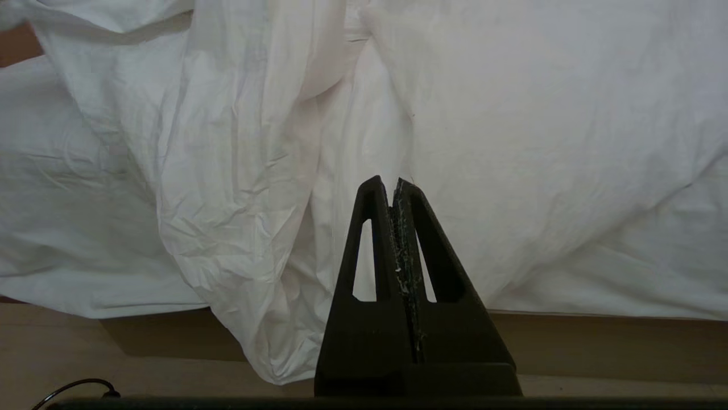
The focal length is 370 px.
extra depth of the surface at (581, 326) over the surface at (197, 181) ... 251 millimeters
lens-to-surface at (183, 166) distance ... 334 millimeters
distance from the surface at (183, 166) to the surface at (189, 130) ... 35 millimeters
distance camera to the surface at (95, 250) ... 524 millimeters
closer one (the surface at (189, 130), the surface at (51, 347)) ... the surface at (189, 130)
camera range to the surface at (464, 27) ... 399 millimeters
